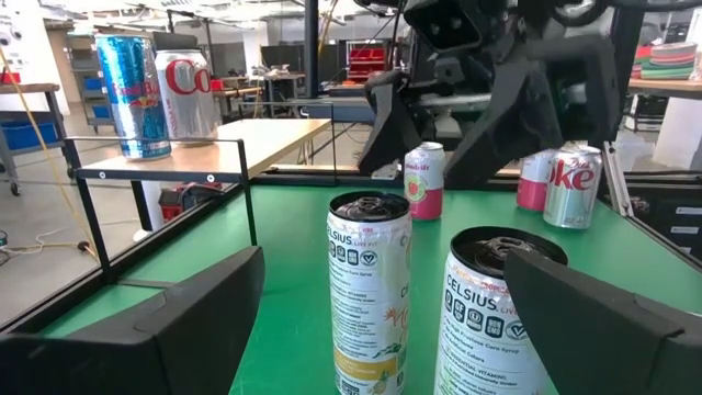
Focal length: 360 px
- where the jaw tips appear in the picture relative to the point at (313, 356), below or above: Above.
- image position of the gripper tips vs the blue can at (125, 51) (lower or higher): Lower.
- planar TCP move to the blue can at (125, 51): Left: 24.6 cm; up: 7.6 cm.
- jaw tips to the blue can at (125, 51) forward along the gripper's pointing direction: 29.5 cm.
